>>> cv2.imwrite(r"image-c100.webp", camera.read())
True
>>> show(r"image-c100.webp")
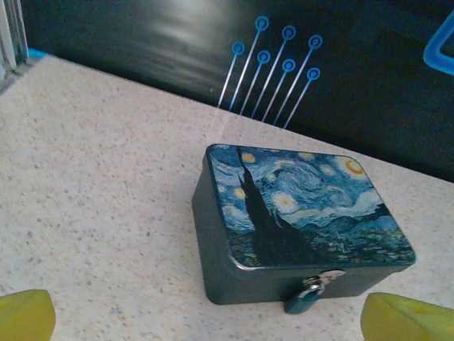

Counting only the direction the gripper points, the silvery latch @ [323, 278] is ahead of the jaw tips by 128 millimeters.
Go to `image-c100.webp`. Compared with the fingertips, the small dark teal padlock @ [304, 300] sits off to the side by 84 millimeters to the right.
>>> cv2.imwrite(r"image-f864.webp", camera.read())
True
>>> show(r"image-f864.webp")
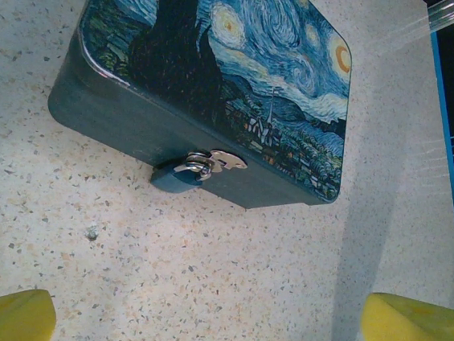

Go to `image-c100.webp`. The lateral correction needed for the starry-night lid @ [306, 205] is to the right.
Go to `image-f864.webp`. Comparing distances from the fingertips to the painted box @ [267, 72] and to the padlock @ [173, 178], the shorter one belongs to the padlock.
